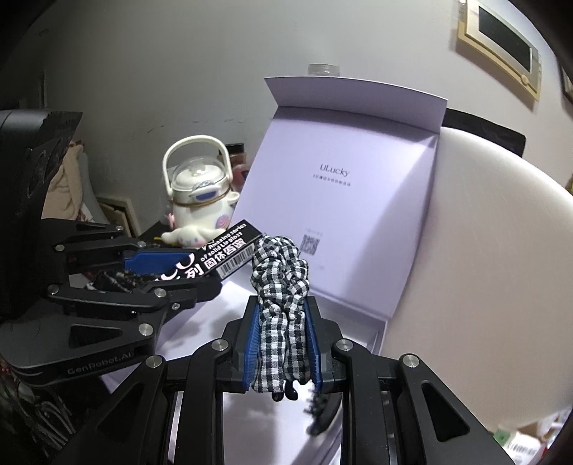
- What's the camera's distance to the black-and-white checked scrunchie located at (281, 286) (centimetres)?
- The depth is 11.1 centimetres.
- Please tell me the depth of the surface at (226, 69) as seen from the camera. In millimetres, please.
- Roughly 378 millimetres.
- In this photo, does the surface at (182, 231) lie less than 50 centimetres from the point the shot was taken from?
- Yes
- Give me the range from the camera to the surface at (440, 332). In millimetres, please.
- The camera is 138 millimetres from the surface at (440, 332).
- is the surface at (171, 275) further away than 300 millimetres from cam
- No
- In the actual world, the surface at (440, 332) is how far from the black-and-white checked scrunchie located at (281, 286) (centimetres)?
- They're about 14.5 centimetres apart.
